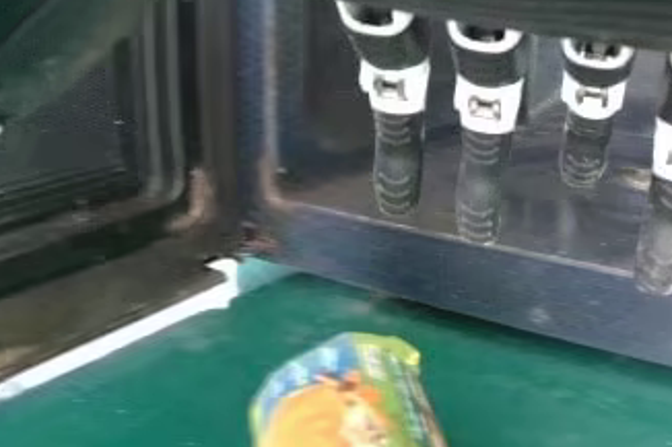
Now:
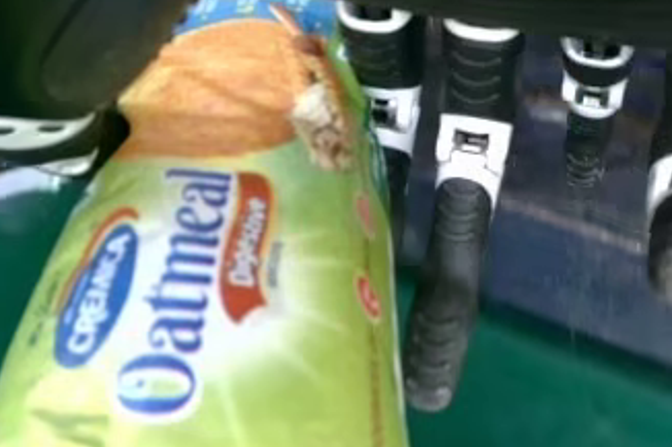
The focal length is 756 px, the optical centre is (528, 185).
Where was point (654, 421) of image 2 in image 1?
out of view
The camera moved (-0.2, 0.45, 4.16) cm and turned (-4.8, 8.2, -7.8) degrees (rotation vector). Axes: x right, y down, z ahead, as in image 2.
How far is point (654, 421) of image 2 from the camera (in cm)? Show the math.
Match in image 1: out of view, so can't triangulate
Depth ≈ 19.5 cm
